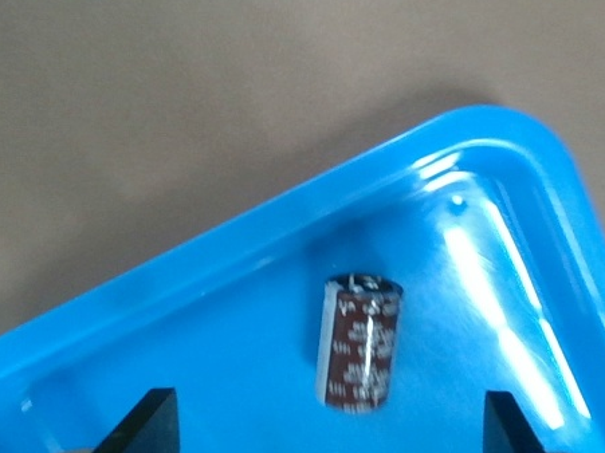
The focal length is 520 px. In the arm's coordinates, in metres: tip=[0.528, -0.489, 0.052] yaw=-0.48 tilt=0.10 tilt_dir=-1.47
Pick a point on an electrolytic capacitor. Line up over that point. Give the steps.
Electrolytic capacitor: at (361, 303)
Where the gripper would land: (331, 379)
Error right in the picture ~ 0.012 m
Error up in the picture ~ 0.030 m
Picture right, in the arm's axes = (cos(yaw), sin(yaw)) = (cos(-0.48), sin(-0.48)) = (0.887, -0.462)
Picture up, in the arm's axes = (-sin(yaw), cos(yaw)) = (0.462, 0.887)
Move = error right * picture right + error up * picture up = 0.012 * (0.887, -0.462) + 0.030 * (0.462, 0.887) = (0.025, 0.021) m
Target = tip + move = (0.528, -0.489) + (0.025, 0.021) = (0.553, -0.468) m
Distance to move = sqrt(0.025**2 + 0.021**2) = 0.033 m
Lined up already (within 0.02 m)? 0.033 >= 0.02, so no
